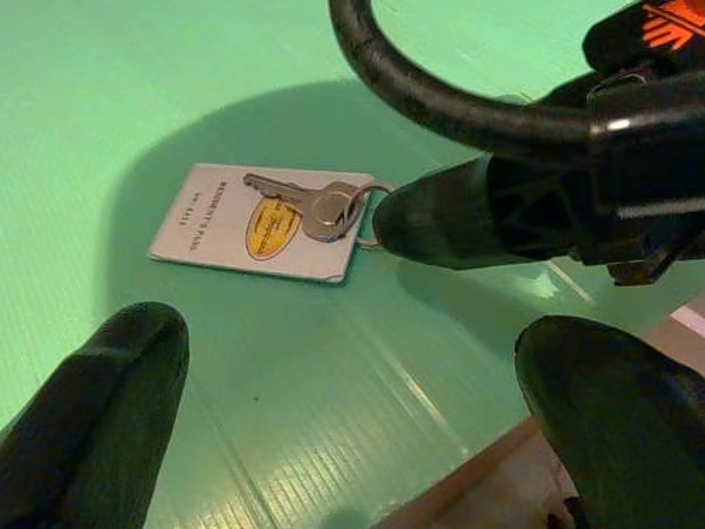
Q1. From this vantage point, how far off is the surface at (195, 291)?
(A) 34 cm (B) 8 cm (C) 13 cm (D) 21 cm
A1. D

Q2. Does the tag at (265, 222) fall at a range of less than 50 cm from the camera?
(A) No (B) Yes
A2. B

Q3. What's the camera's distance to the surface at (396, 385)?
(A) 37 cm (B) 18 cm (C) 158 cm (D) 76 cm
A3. B

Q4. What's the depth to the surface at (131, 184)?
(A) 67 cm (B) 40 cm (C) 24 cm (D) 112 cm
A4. C

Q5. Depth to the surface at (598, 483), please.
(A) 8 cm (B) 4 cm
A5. A

